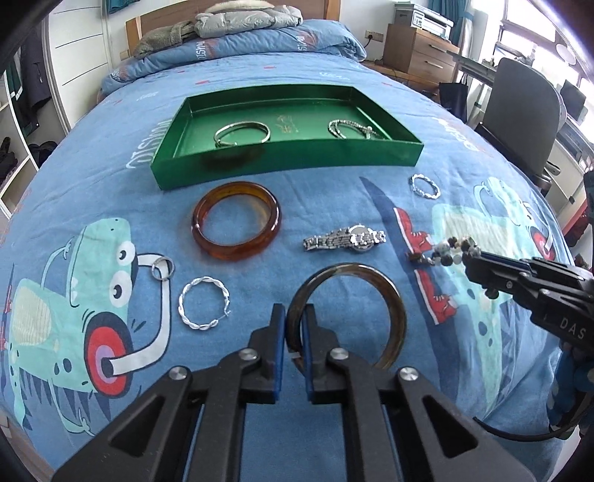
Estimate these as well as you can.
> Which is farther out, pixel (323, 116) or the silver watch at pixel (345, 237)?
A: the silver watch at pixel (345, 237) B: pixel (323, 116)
B: pixel (323, 116)
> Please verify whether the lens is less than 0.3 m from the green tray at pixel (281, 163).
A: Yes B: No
A: Yes
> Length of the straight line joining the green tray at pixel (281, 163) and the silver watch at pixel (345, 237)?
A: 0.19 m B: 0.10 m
B: 0.10 m
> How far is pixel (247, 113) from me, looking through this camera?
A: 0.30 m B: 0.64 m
A: 0.30 m
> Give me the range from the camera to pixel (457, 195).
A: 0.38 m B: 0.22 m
B: 0.22 m
